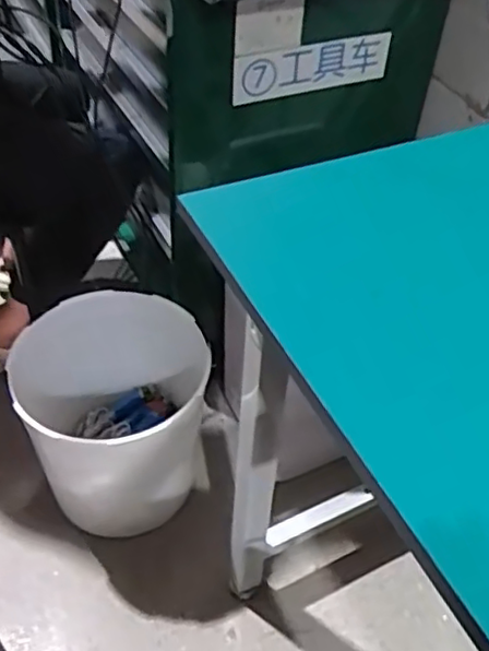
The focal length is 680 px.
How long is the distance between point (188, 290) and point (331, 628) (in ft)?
2.758

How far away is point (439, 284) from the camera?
782 millimetres

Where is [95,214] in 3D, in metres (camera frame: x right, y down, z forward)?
(-0.280, -0.209, 1.281)

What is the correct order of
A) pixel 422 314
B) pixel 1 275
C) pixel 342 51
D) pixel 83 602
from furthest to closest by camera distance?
pixel 1 275, pixel 83 602, pixel 342 51, pixel 422 314

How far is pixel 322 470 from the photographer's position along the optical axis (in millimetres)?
1274

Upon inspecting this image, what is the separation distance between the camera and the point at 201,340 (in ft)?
3.741

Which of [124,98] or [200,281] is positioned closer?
[124,98]

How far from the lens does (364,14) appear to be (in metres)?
0.955

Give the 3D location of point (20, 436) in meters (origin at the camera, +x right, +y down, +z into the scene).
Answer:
(-0.404, 0.199, 1.250)

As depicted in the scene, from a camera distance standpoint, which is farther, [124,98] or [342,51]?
[124,98]

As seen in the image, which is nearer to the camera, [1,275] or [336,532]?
[336,532]

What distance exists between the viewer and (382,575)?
3.741 feet

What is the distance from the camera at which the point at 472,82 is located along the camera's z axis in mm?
1056

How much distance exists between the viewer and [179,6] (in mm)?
865

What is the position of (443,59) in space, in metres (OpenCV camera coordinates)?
(0.317, -0.423, 1.056)

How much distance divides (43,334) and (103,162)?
1.026 ft

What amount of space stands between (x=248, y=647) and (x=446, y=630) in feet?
1.025

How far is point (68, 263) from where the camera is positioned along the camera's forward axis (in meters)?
1.362

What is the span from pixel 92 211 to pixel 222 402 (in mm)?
449

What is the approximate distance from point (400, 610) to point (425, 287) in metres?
0.593

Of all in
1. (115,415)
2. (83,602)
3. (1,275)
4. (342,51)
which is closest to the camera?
(342,51)

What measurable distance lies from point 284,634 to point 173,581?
0.195 metres

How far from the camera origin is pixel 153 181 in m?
1.229
